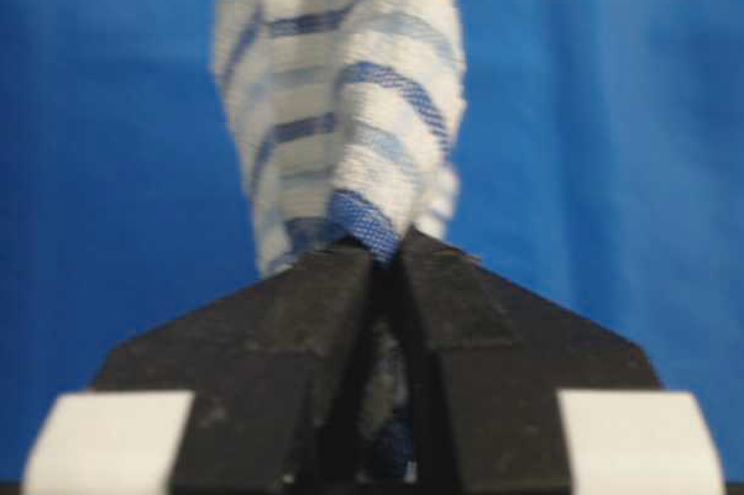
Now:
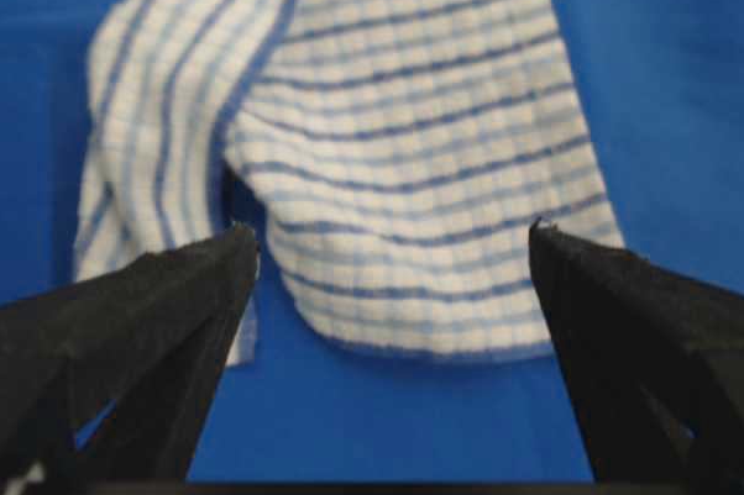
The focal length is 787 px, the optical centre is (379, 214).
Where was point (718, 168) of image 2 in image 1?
[714, 222]
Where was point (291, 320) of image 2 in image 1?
hidden
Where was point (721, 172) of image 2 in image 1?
[716, 226]
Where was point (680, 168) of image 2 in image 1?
[681, 221]
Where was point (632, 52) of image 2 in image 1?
[645, 117]
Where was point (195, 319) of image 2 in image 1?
on the gripper
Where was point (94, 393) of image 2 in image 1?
on the gripper
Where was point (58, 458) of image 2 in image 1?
on the gripper
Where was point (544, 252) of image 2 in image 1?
on the gripper
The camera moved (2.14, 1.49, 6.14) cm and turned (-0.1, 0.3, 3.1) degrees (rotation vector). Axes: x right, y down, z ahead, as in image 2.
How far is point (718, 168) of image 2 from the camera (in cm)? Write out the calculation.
Match in image 1: (714, 222)
Lens distortion: small
Corrected for the turn = (714, 222) rotated by (0.1, -0.3, -3.1) degrees = (709, 203)
Shift in y = 203 - 168 = 35 px
Pixels from centre = 203 - 214 = -11 px
Depth = (focal length * move down - pixels from centre * move ahead) / shift = (787 * 1.49 - (-11) * 6.14) / 35 = (1172.63 - (-67.54)) / 35 = 1240.17 / 35 = 35.4 cm
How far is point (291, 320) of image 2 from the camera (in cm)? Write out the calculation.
Match in image 1: hidden, so can't triangulate
Estimated depth: about 34.5 cm
